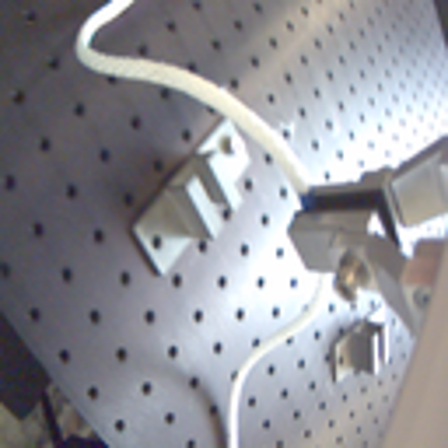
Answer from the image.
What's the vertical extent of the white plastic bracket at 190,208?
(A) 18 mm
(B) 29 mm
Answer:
B
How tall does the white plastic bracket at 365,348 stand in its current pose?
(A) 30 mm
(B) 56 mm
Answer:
A
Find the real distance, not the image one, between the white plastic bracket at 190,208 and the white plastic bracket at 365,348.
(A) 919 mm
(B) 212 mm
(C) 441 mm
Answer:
B
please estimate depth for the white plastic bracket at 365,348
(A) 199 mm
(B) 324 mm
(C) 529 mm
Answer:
B
